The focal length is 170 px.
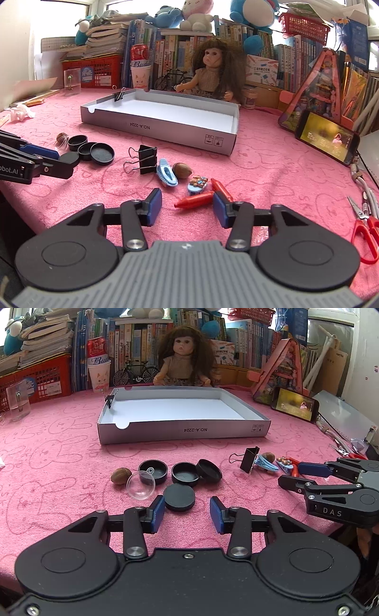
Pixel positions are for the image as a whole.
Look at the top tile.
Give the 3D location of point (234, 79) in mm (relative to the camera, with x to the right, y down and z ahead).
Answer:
(143, -218, 492)

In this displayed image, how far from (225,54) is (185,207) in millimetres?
476

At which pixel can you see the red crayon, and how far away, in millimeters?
[193,201], 165 millimeters

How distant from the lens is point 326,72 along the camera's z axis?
0.986 feet

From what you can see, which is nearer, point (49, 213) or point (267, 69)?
point (49, 213)

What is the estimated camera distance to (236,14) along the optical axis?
19.66 inches

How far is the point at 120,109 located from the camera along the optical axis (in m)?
0.41

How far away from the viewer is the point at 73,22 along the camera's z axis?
64.3cm

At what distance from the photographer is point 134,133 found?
295 millimetres

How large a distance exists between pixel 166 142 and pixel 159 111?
16.3 cm

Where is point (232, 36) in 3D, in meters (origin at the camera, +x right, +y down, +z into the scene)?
(0.176, -0.446, 0.567)

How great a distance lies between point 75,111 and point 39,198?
1.027 feet

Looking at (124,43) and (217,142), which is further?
(124,43)

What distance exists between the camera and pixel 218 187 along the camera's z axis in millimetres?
183

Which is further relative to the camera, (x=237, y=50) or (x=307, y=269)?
(x=237, y=50)

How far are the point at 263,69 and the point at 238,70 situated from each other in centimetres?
14.2

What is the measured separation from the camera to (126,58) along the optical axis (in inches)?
25.02

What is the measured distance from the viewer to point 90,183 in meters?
0.18
